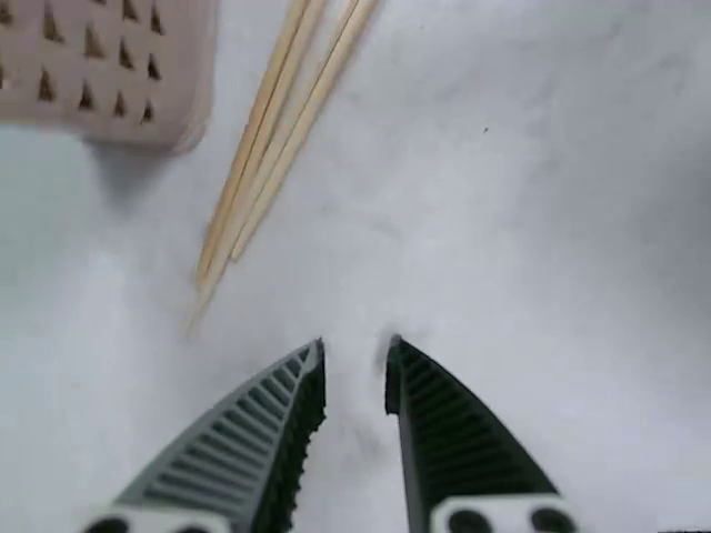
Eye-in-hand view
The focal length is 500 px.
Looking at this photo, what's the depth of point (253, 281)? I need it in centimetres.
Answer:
22.8cm or so.
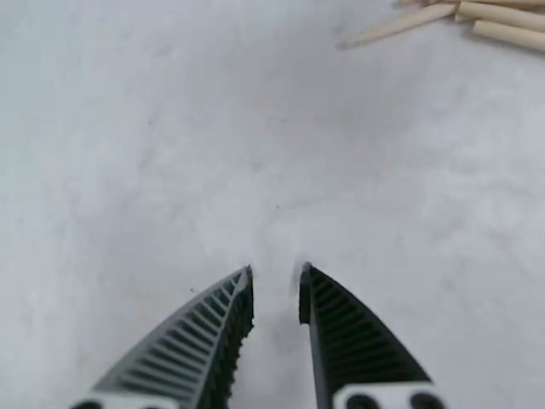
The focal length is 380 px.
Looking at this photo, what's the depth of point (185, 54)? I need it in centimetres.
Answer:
18.1cm or so.
